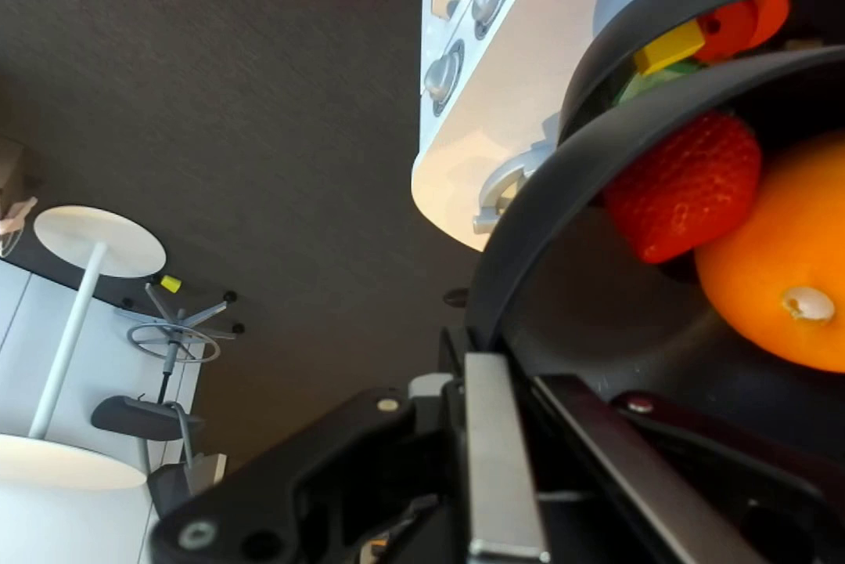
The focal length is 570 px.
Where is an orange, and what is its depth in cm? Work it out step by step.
Location: (782, 269)
Edge pixels: (780, 156), (780, 356)
Apparent span = 356 − 156 = 200 px
Real span ≈ 6.6 cm
Depth = focal length × real span / apparent span = 570 × 6.6 / 200 = 18.8 cm
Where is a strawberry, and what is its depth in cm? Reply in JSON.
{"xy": [678, 198], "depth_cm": 16.8}
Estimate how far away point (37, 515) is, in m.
2.60
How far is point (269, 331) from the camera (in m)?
3.43
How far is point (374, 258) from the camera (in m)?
2.69
